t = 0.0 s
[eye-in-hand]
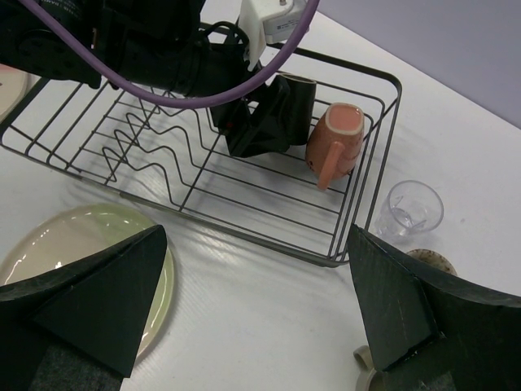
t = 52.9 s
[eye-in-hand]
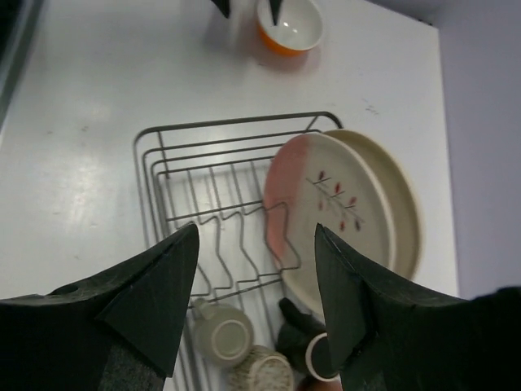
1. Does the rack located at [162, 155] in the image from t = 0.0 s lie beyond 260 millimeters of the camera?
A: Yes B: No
A
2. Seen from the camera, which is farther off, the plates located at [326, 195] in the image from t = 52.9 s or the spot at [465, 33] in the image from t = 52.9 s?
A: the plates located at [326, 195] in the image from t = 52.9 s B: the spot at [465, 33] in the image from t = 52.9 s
B
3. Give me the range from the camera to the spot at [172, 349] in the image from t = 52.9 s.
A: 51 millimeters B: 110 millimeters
B
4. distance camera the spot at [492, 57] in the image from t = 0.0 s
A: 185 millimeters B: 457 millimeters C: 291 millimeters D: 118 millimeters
B
